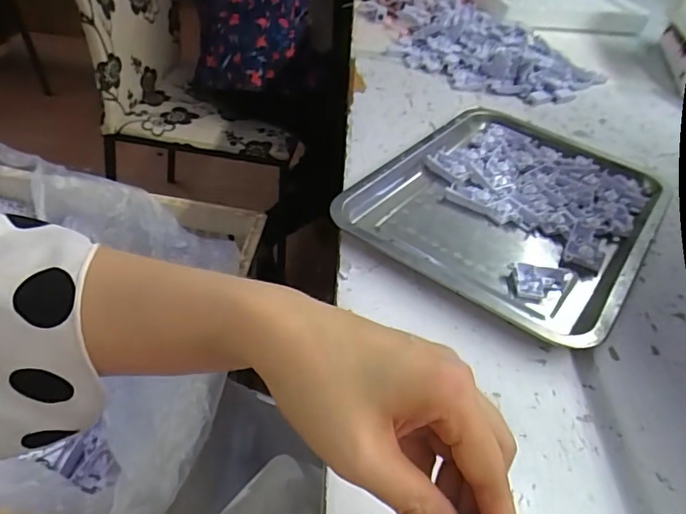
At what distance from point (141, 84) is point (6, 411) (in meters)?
1.124

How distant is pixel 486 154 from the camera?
0.617 metres

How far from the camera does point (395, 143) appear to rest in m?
0.635

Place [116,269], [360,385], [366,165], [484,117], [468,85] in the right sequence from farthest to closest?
[468,85] > [484,117] > [366,165] > [116,269] > [360,385]

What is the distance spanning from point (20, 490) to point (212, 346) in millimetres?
474

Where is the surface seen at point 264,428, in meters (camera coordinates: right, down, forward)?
(-0.134, 0.293, 0.883)

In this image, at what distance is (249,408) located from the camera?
0.895 meters

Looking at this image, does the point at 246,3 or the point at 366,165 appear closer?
the point at 366,165

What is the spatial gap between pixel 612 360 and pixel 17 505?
23.56 inches

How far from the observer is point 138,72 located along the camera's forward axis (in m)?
1.229

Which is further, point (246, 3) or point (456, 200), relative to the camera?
point (246, 3)

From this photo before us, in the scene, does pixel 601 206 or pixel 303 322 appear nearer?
pixel 303 322

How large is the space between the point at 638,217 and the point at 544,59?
395 millimetres

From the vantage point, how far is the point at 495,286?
1.503 feet

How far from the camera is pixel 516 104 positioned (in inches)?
30.13

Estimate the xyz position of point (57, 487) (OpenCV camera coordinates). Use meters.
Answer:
(-0.308, 0.249, 0.559)

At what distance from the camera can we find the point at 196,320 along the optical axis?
235 mm

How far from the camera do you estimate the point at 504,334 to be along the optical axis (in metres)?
0.411

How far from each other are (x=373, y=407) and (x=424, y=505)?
4.6 centimetres

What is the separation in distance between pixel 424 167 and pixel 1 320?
17.46 inches

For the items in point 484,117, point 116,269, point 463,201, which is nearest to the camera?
point 116,269

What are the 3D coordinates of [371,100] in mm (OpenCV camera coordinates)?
(39, -219, 722)

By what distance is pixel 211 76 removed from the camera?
1.230m
